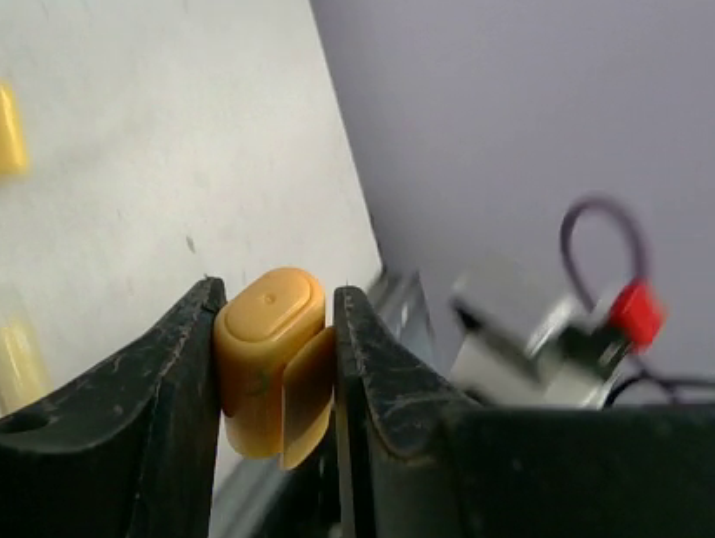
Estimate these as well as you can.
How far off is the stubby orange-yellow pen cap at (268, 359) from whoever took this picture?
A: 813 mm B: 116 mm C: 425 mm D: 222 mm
B
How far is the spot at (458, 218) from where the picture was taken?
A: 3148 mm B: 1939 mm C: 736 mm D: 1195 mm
C
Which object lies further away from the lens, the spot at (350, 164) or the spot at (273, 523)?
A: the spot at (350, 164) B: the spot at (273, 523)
A
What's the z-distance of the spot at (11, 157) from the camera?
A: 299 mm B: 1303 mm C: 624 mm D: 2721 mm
A
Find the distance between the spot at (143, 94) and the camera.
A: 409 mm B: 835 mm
A
